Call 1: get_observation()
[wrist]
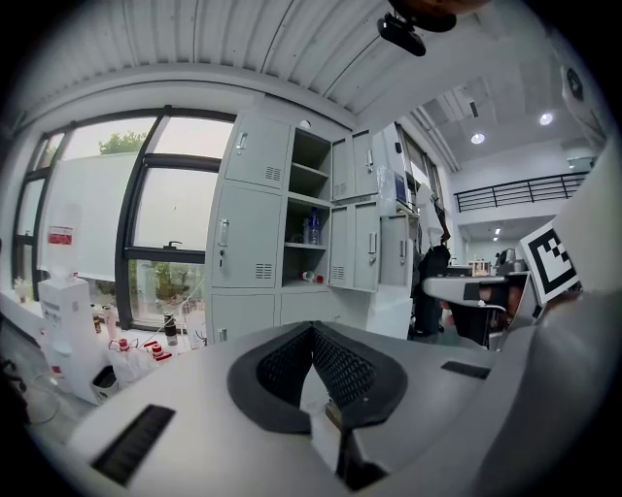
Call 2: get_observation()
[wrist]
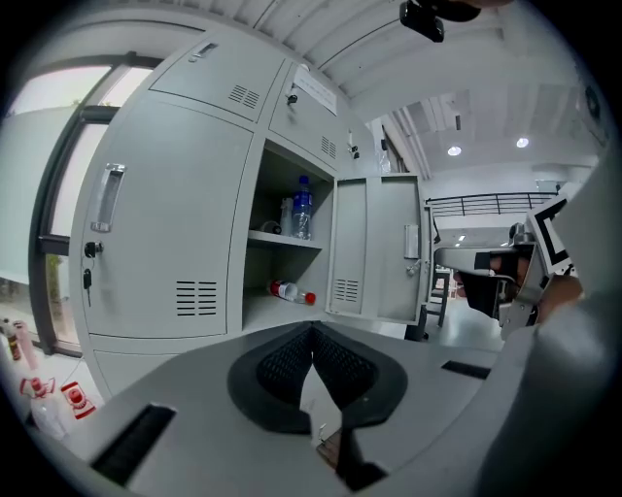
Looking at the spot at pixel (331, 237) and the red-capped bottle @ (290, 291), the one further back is the red-capped bottle @ (290, 291).
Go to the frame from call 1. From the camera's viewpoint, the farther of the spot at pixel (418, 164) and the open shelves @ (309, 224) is the spot at pixel (418, 164).
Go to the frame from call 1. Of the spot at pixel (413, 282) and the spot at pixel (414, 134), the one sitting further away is the spot at pixel (414, 134).
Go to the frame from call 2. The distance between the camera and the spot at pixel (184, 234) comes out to 0.19m.
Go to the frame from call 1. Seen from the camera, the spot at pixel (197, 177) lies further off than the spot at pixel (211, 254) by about 0.53m.
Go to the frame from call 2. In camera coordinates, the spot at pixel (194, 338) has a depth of 0.20m.
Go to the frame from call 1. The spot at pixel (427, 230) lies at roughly 1.27m from the camera.
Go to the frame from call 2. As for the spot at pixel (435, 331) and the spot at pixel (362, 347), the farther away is the spot at pixel (435, 331).
